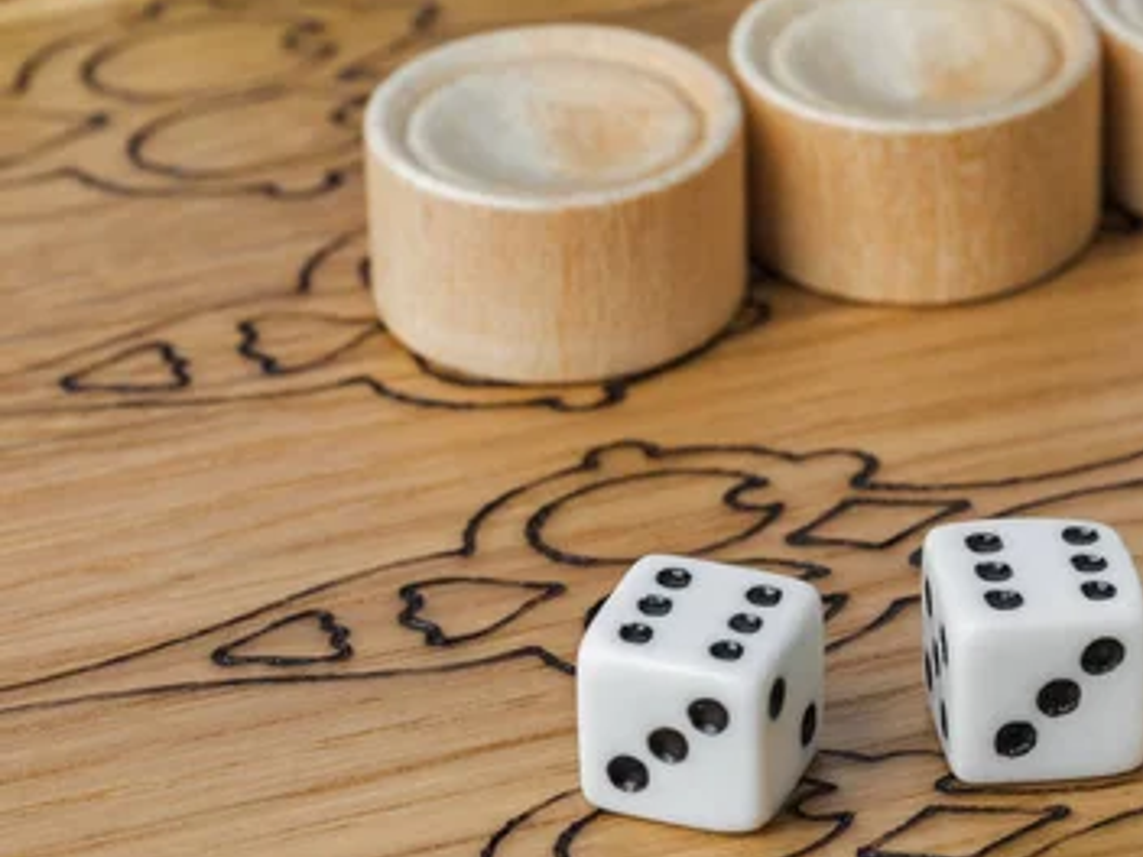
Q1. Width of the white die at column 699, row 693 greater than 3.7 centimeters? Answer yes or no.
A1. no

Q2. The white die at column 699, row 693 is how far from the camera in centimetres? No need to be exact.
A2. 33

